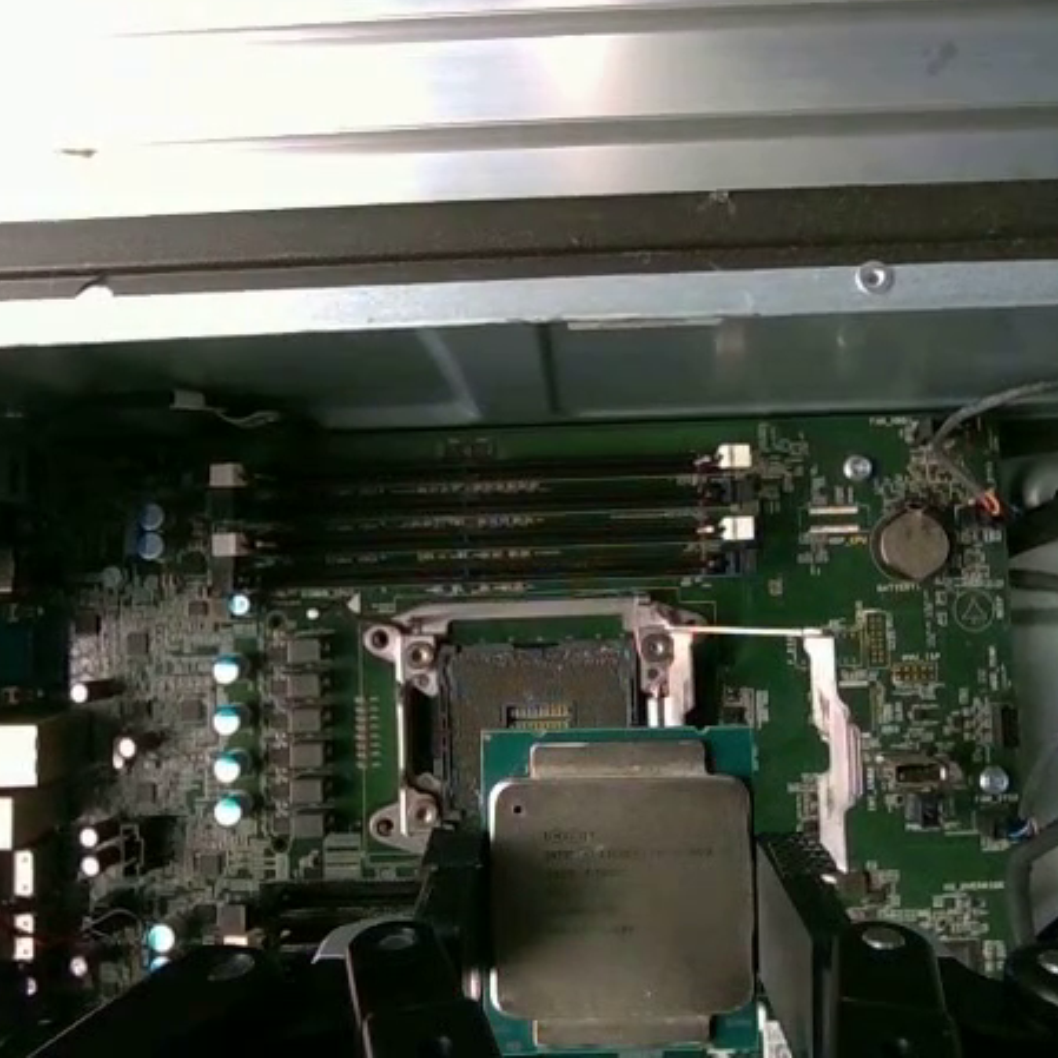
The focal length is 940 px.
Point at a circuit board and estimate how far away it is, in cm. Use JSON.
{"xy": [825, 529], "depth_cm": 28.2}
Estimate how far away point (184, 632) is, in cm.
28.4
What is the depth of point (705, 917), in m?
0.144
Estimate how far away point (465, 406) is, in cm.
26.1
